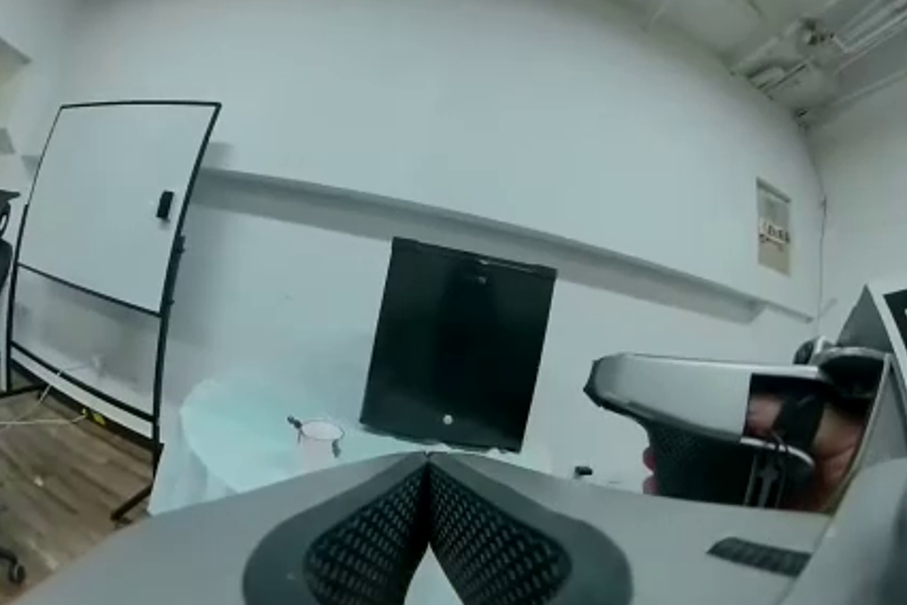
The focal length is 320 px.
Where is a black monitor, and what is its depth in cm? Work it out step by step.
Position in the image: (454, 341)
Endpoints: (374, 333), (540, 365)
Apparent span = √((540 - 374)² + (365 - 333)²) = 169 px
Real span ≈ 39.5 cm
Distance = focal length × real span / apparent span = 320 × 39.5 / 169 = 74.8 cm
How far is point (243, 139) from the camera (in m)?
1.195
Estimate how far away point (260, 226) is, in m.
1.337
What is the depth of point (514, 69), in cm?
128.0
